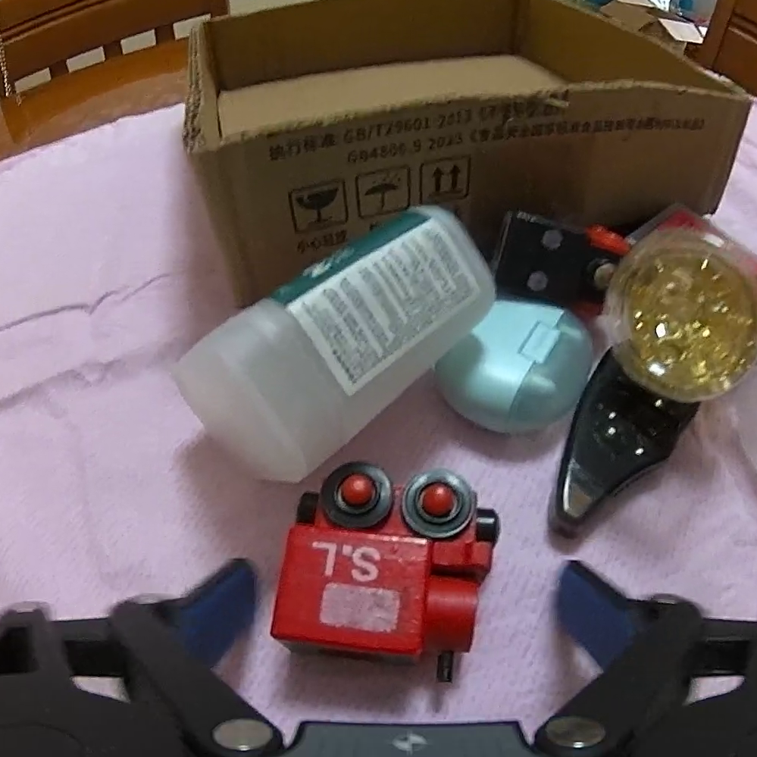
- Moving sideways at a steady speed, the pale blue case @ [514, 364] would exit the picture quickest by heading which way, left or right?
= right
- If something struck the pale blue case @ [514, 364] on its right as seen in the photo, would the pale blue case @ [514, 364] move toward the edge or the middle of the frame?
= the middle
